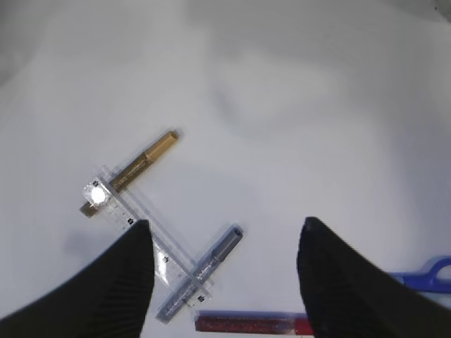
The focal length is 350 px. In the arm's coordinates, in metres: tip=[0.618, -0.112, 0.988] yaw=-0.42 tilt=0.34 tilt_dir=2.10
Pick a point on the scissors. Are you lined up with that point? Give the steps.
Scissors: at (421, 282)
Where the gripper would land: (279, 135)
Gap right in the picture ≈ 0.122 m
Gap up in the picture ≈ -0.114 m
Picture right, in the arm's axes = (cos(yaw), sin(yaw)) = (cos(-0.42), sin(-0.42)) = (0.913, -0.408)
Picture up, in the arm's axes = (-sin(yaw), cos(yaw)) = (0.408, 0.913)
Move = gap right × picture right + gap up × picture up = 0.122 × (0.913, -0.408) + (-0.114) × (0.408, 0.913) = (0.065, -0.154) m
New position = tip + move = (0.618, -0.112) + (0.065, -0.154) = (0.683, -0.266) m
Length of the move = √(0.065² + (-0.154)²) = 0.167 m
Lined up (within 0.02 m)? 0.167 ≥ 0.02, so no
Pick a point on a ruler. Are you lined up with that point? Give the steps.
Ruler: at (161, 255)
Where the gripper would land: (279, 135)
Gap right in the picture ≈ -0.112 m
Gap up in the picture ≈ -0.124 m
Picture right, in the arm's axes = (cos(yaw), sin(yaw)) = (cos(-0.42), sin(-0.42)) = (0.913, -0.408)
Picture up, in the arm's axes = (-sin(yaw), cos(yaw)) = (0.408, 0.913)
Move = gap right × picture right + gap up × picture up = -0.112 × (0.913, -0.408) + (-0.124) × (0.408, 0.913) = (-0.153, -0.068) m
New position = tip + move = (0.618, -0.112) + (-0.153, -0.068) = (0.465, -0.180) m
Length of the move = √((-0.153)² + (-0.068)²) = 0.167 m
Lined up (within 0.02 m)? 0.167 ≥ 0.02, so no
